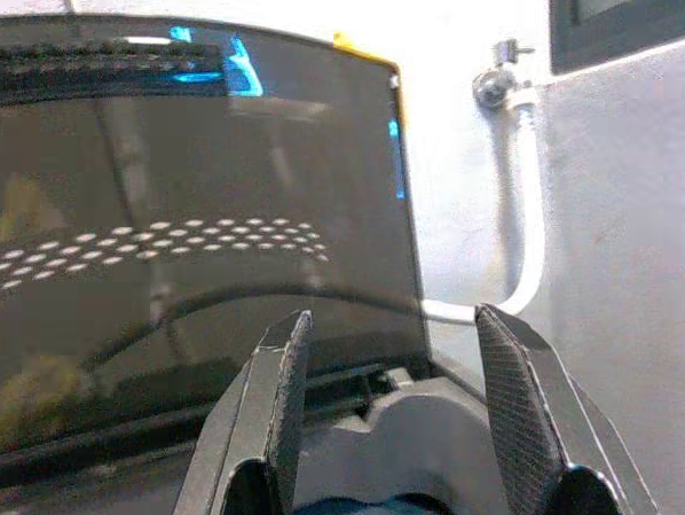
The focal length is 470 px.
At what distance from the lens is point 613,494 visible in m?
0.063

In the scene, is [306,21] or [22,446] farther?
[306,21]

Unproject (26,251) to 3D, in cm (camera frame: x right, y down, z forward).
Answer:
(-21.5, -0.4, 31.4)

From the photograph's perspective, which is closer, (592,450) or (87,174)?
(592,450)

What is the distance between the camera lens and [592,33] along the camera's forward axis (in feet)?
2.043

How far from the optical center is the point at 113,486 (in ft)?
1.067

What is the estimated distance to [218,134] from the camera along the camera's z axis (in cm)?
34.6

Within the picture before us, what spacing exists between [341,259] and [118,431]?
0.697 ft

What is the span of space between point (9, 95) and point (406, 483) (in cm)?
40.3

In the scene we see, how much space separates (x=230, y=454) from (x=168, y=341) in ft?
1.011

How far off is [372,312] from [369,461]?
12.4cm

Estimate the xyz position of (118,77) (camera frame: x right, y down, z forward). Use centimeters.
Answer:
(-15.3, -12.3, 31.7)

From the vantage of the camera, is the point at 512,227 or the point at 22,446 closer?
the point at 22,446

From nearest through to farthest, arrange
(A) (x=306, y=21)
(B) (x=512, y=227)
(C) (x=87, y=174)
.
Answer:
(C) (x=87, y=174) < (A) (x=306, y=21) < (B) (x=512, y=227)

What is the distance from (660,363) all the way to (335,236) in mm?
485

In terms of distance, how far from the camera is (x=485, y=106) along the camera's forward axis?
0.650 meters

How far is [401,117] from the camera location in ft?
1.317

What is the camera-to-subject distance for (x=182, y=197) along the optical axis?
0.343 metres

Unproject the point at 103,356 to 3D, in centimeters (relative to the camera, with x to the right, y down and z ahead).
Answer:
(-17.7, 7.3, 34.1)

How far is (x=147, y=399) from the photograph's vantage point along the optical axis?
0.354 m

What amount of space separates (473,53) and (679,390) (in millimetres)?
509

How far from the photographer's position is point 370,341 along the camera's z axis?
412 mm

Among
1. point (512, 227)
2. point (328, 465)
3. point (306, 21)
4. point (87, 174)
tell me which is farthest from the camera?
point (512, 227)
